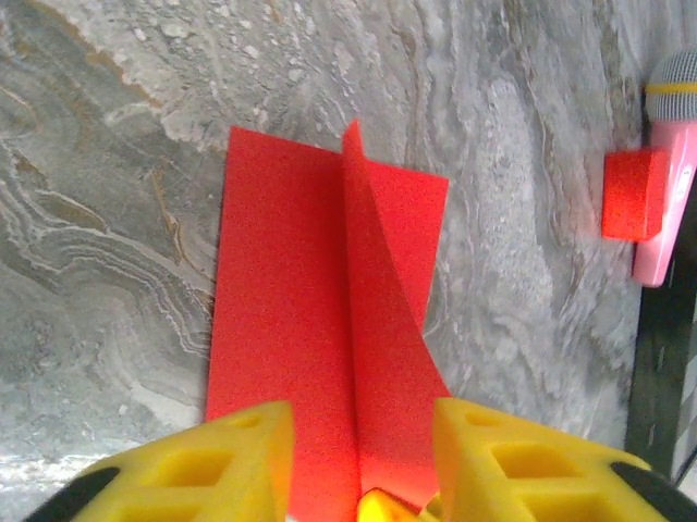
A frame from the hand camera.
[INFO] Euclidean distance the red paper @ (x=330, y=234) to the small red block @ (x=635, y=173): 23.9 centimetres
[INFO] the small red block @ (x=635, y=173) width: 4.1 centimetres
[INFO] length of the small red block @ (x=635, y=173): 6.1 centimetres
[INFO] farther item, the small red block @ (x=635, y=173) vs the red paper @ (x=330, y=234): The small red block
